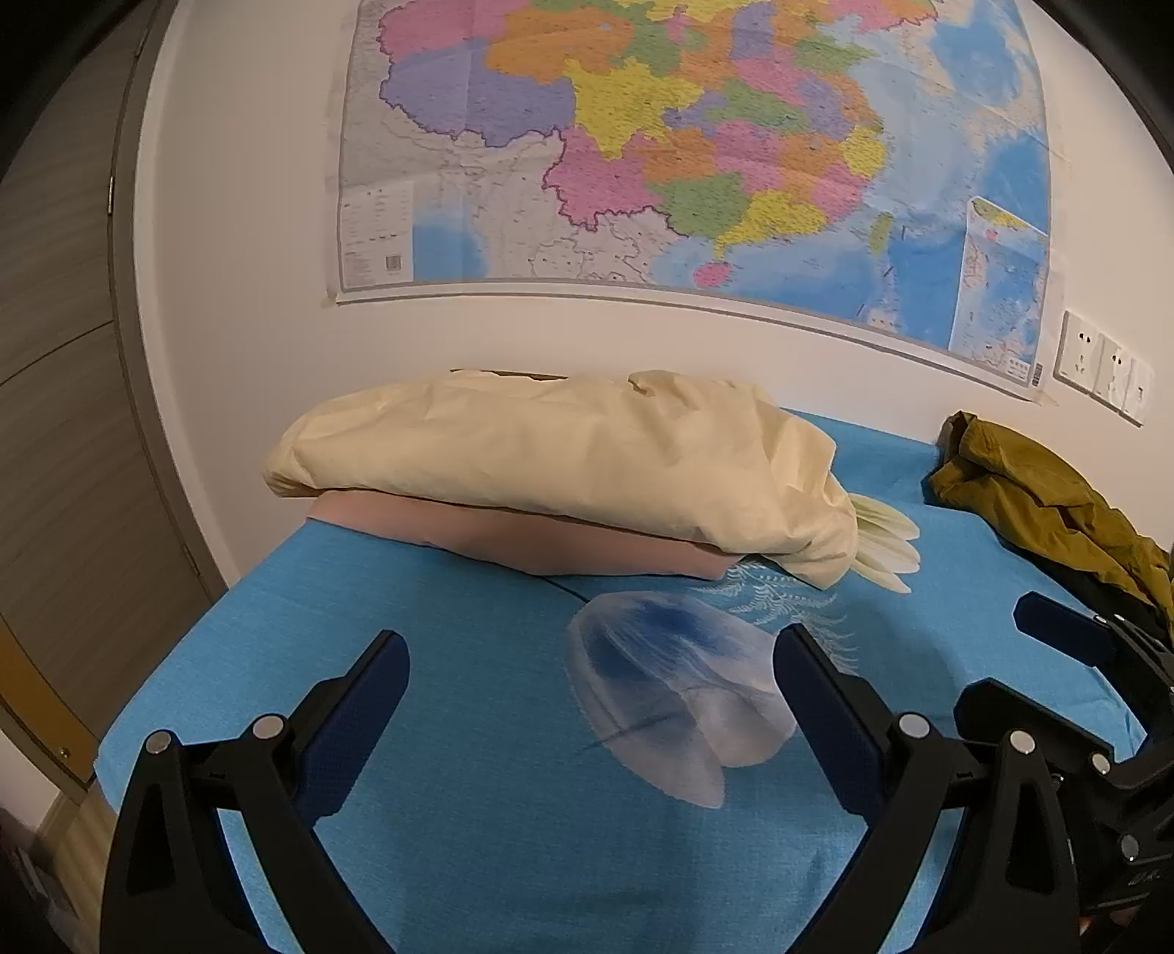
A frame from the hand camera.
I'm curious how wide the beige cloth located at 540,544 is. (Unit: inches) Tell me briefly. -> My estimate is 1.4 inches.
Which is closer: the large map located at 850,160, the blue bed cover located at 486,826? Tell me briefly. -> Pretty sure it's the blue bed cover.
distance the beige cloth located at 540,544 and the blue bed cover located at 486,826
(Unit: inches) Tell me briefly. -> They're about 6.6 inches apart.
